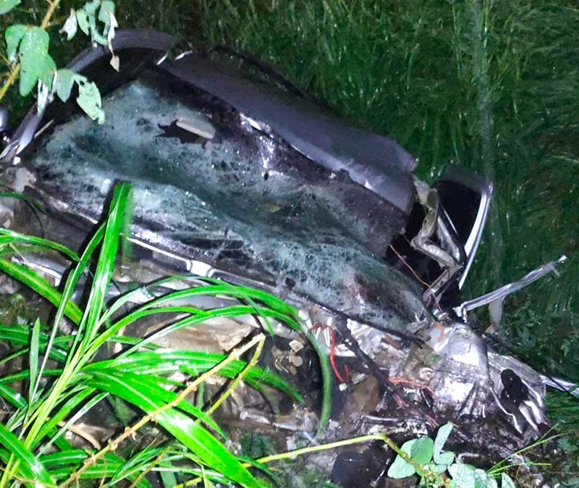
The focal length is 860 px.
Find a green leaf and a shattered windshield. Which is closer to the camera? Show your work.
Green leaf: pixel (34, 360), depth ≈ 197.4 cm
Shattered windshield: pixel (233, 198), depth ≈ 262.3 cm
Depths: 197.4 < 262.3
Closer to the camera: green leaf
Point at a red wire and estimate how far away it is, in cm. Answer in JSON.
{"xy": [334, 354], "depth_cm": 241.3}
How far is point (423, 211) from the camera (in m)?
2.866
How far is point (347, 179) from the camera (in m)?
2.735
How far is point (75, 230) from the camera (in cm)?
245.8
